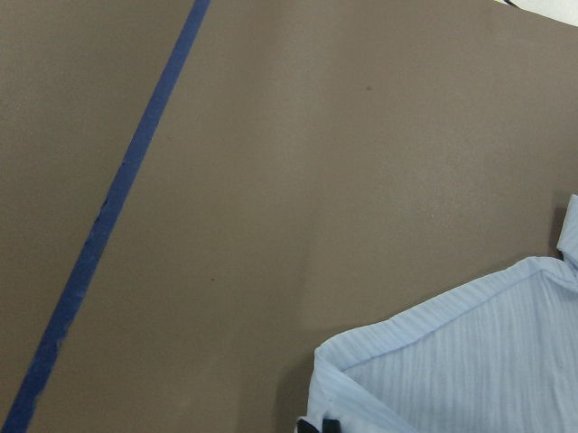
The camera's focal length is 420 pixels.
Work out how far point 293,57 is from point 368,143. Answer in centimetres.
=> around 7.6 centimetres
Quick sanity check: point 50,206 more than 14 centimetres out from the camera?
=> yes
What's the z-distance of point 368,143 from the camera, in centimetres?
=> around 25.7 centimetres
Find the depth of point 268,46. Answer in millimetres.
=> around 274 millimetres
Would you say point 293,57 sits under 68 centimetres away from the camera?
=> yes
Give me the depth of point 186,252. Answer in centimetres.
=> around 21.7 centimetres
